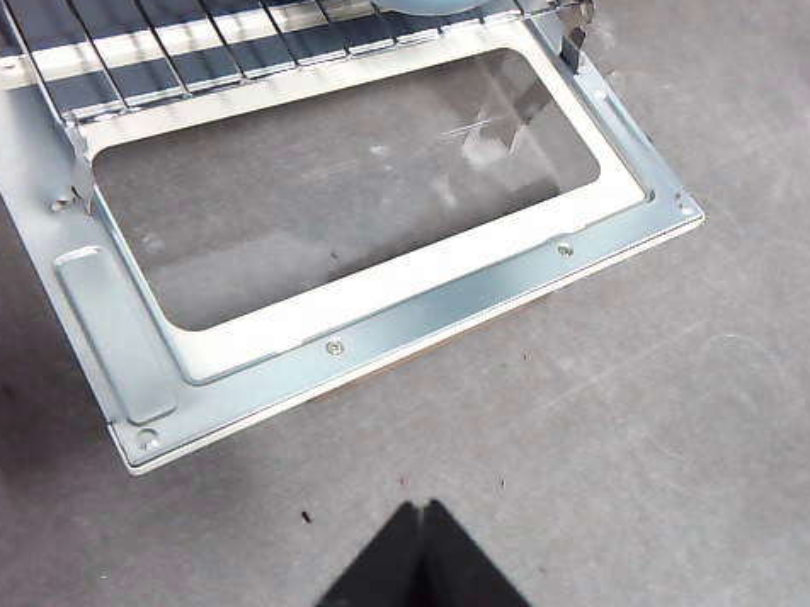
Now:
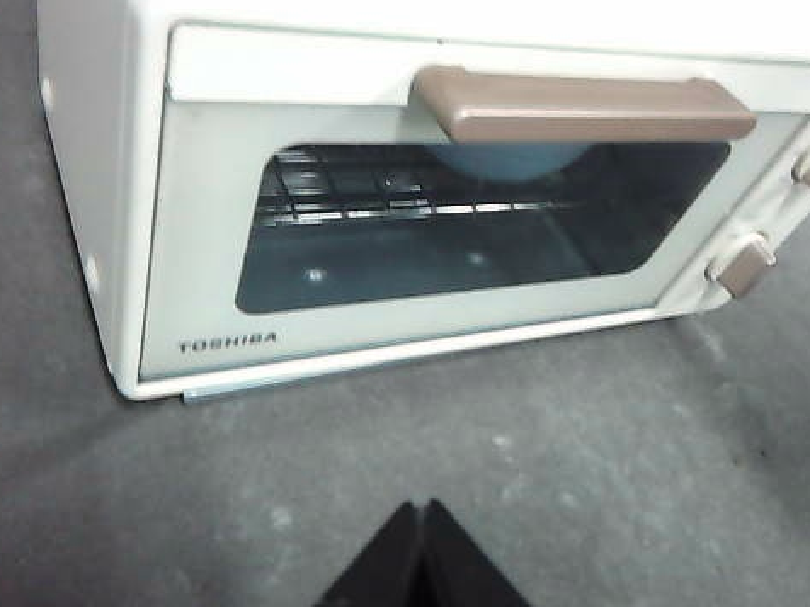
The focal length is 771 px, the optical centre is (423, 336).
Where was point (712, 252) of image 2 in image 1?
out of view
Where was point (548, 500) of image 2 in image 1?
[428, 203]
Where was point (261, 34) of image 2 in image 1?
out of view
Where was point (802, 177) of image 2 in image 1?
out of view
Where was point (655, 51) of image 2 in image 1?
out of view
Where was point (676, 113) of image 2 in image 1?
out of view
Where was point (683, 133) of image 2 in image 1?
out of view
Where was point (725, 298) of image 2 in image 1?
out of view
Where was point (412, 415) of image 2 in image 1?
[282, 132]
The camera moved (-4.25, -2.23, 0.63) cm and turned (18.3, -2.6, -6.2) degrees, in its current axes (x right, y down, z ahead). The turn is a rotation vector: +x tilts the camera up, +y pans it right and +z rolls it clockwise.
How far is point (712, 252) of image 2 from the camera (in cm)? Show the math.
In image 1: out of view, so can't triangulate
Depth ≈ 43.3 cm
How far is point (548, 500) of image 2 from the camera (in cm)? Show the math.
In image 1: (428, 203)
Lens distortion: small
Without the rotation = (428, 203) rotated by (-18.3, 2.6, 6.2) degrees = (464, 454)
Disparity in x = 464 − 548 = -84 px
Pixels from centre = 464 − 423 = 41 px
Depth = (focal length × move right − pixels from centre × move ahead) / disparity = (771 × (-4.25) − 41 × 0.63) / (-84) = (-3276.75 − 25.83) / (-84) = -3302.58 / (-84) = 39.3 cm
